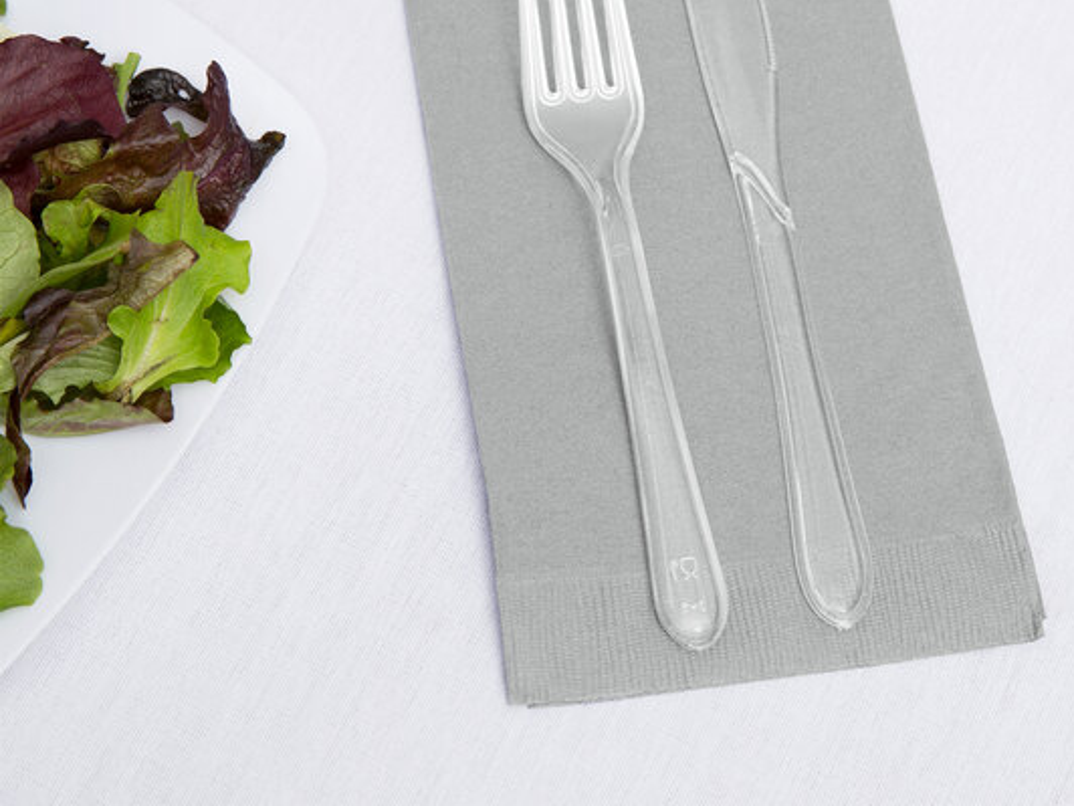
Check whether the red lettuce leaf near column 174, row 152 measures more than 0.06 m from side to side.
No
Tell me the distance from the viewpoint to the green lettuce leaf near column 180, row 304. (Unit: meters) A rough figure will do. Digits only.
0.46
What's the span of the fork handle near column 659, row 439 along its longest direction (meters)? A rough figure will do. Digits only.
0.11
What's the distance from my viewpoint to the red lettuce leaf near column 174, row 152 (meters)? A rough figure will do. Digits only.
0.48
